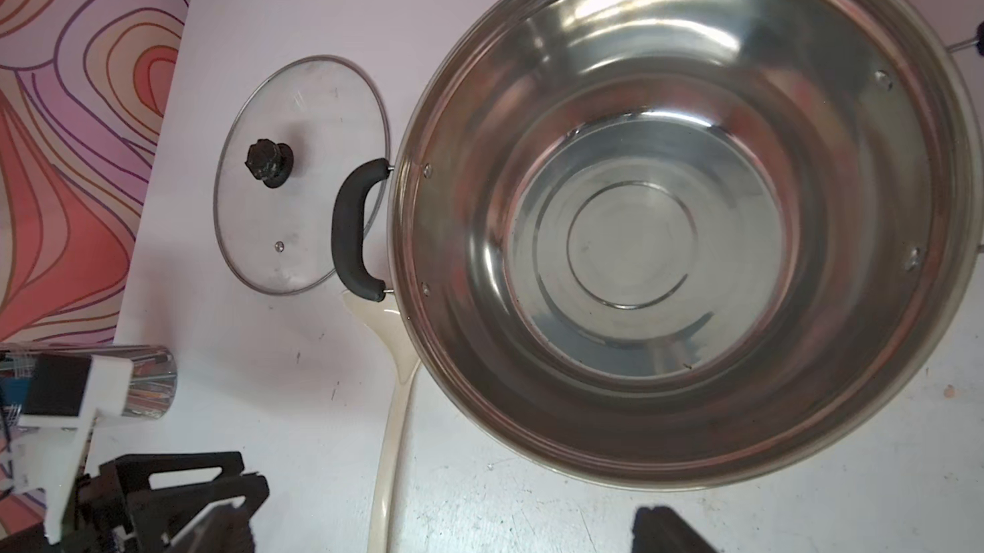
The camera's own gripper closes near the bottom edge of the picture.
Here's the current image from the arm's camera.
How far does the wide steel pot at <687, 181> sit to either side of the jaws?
Right by 166mm.

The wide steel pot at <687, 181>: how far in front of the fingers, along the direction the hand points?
About 251mm.

